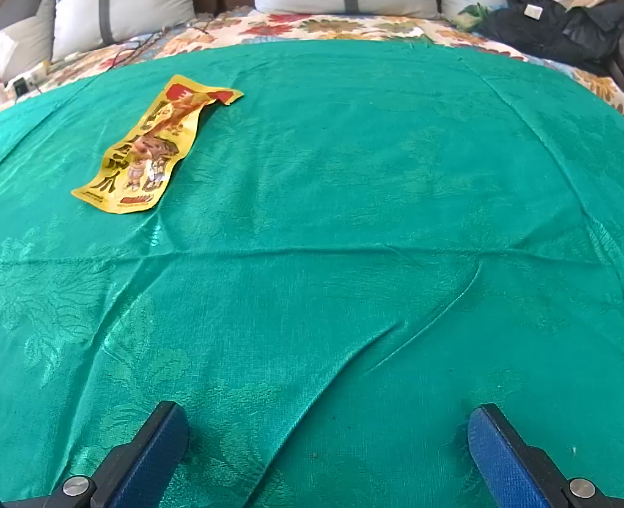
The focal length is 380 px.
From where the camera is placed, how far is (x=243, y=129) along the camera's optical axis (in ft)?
0.821

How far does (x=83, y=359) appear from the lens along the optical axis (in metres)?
0.128

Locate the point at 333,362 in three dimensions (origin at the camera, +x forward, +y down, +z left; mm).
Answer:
(125, 37, -7)

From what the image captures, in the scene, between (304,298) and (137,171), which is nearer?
(304,298)

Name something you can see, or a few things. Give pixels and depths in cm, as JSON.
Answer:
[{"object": "yellow pack", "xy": [154, 148], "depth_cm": 22.1}]

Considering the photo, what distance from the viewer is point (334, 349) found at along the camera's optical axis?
129 mm

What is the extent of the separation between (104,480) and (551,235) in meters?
0.209

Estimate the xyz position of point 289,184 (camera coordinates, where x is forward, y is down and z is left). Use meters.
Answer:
(0.199, -0.037, 0.012)

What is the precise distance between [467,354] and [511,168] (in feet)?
0.475

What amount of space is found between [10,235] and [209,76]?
246mm

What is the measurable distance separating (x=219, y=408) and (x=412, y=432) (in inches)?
2.50

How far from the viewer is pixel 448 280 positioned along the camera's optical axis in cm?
14.8

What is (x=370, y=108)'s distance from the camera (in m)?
0.268

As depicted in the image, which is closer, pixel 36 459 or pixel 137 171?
pixel 36 459

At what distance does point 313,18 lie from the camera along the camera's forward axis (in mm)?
907

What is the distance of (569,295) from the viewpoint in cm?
14.0

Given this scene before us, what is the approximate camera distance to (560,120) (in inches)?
10.97

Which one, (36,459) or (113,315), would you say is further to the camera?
(113,315)
